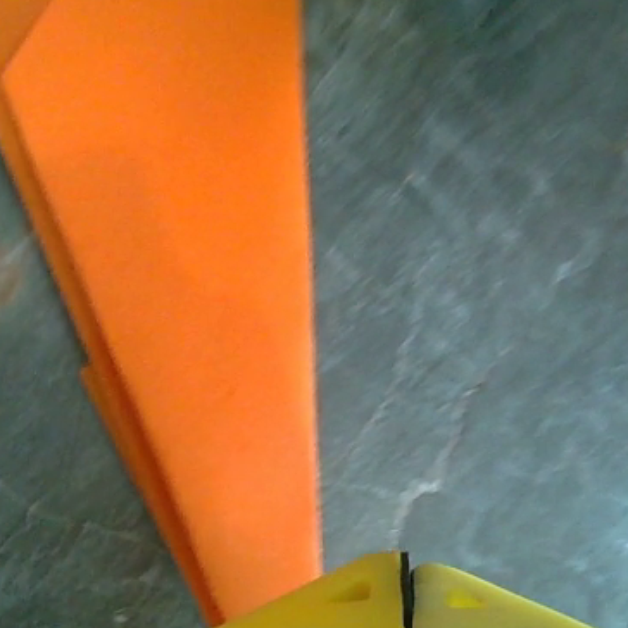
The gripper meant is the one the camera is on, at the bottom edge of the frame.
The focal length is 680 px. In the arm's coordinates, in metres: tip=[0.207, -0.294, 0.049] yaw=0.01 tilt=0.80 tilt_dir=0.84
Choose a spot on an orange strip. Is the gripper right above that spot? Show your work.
Orange strip: pixel (152, 83)
Spot straight below the gripper: (305, 556)
Error right in the image ≈ -0.030 m
Error up in the image ≈ 0.082 m
Image right, in the arm's axes = (cos(yaw), sin(yaw)) = (cos(0.01), sin(0.01)) = (1.000, 0.010)
Image up, in the arm's axes = (-sin(yaw), cos(yaw)) = (-0.010, 1.000)
Move = error right × image right + error up × image up = -0.030 × (1.000, 0.010) + 0.082 × (-0.010, 1.000) = (-0.031, 0.082) m
New position = tip + move = (0.207, -0.294) + (-0.031, 0.082) = (0.176, -0.212) m
Length of the move = √((-0.031)² + 0.082²) = 0.088 m
Lined up (within 0.02 m)? 0.088 ≥ 0.02, so no
